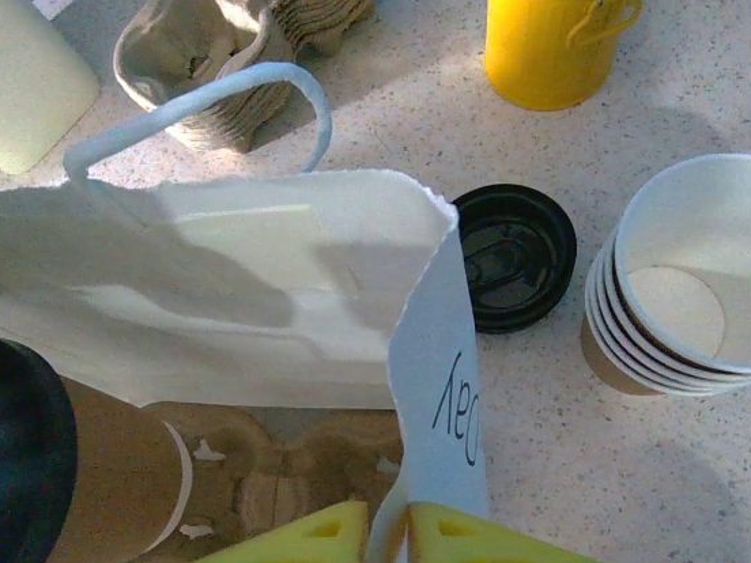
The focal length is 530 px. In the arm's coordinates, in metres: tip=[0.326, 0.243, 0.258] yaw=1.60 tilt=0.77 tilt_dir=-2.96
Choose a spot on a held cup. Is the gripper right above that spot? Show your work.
Held cup: pixel (106, 475)
Going straight down, the gripper lands at: (386, 528)
Offset right in the image: about -0.107 m
Offset up in the image: about 0.013 m
Image right, in the arm's axes = (cos(yaw), sin(yaw)) = (cos(1.60), sin(1.60)) = (-0.029, 1.000)
Image up, in the arm's axes = (-sin(yaw), cos(yaw)) = (-1.000, -0.029)
Move = offset right * image right + offset up * image up = -0.107 * (-0.029, 1.000) + 0.013 * (-1.000, -0.029) = (-0.010, -0.107) m
Target = tip + move = (0.326, 0.243) + (-0.010, -0.107) = (0.316, 0.136) m
Distance to move = sqrt((-0.010)^2 + (-0.107)^2) = 0.107 m
Lined up (within 0.02 m)? 0.107 >= 0.02, so no
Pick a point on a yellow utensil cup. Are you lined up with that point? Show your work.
Yellow utensil cup: pixel (554, 45)
Going straight down, the gripper lands at: (386, 528)
Offset right in the image: about 0.082 m
Offset up in the image: about 0.269 m
Image right, in the arm's axes = (cos(yaw), sin(yaw)) = (cos(1.60), sin(1.60)) = (-0.029, 1.000)
Image up, in the arm's axes = (-sin(yaw), cos(yaw)) = (-1.000, -0.029)
Move = offset right * image right + offset up * image up = 0.082 * (-0.029, 1.000) + 0.269 * (-1.000, -0.029) = (-0.271, 0.074) m
Target = tip + move = (0.326, 0.243) + (-0.271, 0.074) = (0.055, 0.317) m
Distance to move = sqrt((-0.271)^2 + 0.074^2) = 0.281 m
Lined up (within 0.02 m)? 0.281 >= 0.02, so no
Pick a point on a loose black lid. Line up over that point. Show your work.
Loose black lid: pixel (513, 259)
Going straight down, the gripper lands at: (386, 528)
Offset right in the image: about 0.049 m
Offset up in the image: about 0.146 m
Image right, in the arm's axes = (cos(yaw), sin(yaw)) = (cos(1.60), sin(1.60)) = (-0.029, 1.000)
Image up, in the arm's axes = (-sin(yaw), cos(yaw)) = (-1.000, -0.029)
Move = offset right * image right + offset up * image up = 0.049 * (-0.029, 1.000) + 0.146 * (-1.000, -0.029) = (-0.147, 0.045) m
Target = tip + move = (0.326, 0.243) + (-0.147, 0.045) = (0.179, 0.288) m
Distance to move = sqrt((-0.147)^2 + 0.045^2) = 0.154 m
Lined up to begin with (within 0.02 m)? 0.154 >= 0.02, so no
